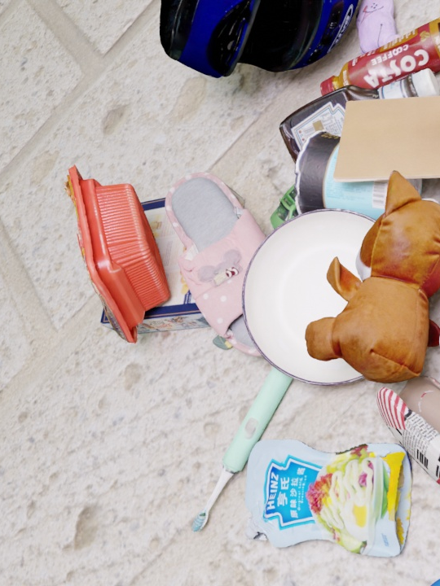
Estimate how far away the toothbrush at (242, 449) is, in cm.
83.7
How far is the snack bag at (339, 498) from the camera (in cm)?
76.2
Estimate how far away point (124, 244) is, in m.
0.870
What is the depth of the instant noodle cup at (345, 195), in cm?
84.6
